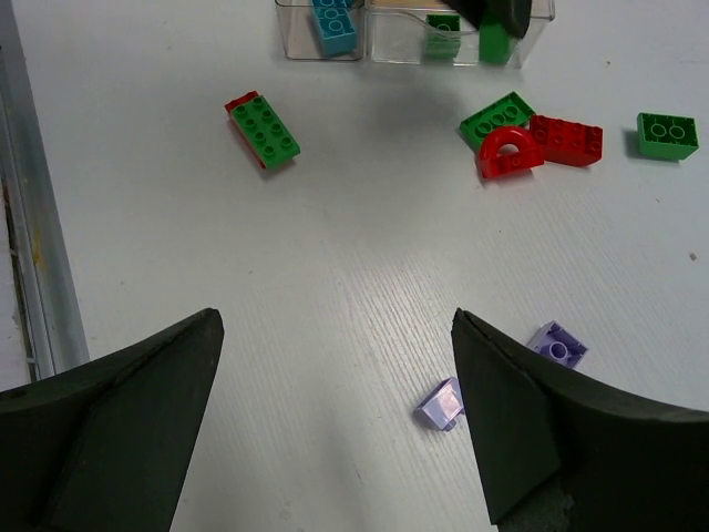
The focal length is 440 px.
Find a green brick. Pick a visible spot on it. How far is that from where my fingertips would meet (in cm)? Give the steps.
Where the fingertips would meet: at (336, 321), depth ≈ 14.9 cm
Green brick: at (668, 137), depth ≈ 37.6 cm
Ahead = object depth − fingertip depth = 37.6 − 14.9 = 22.7 cm
Right of the fingertips ≈ 28.1 cm
Down from the fingertips ≈ -13.4 cm
Straight-line distance = √(ahead² + right² + down²) = √(22.7² + 28.1² + (-13.4)²) = 38.5 cm
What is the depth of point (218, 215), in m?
0.36
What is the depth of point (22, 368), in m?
0.32
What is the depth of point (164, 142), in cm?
38.8
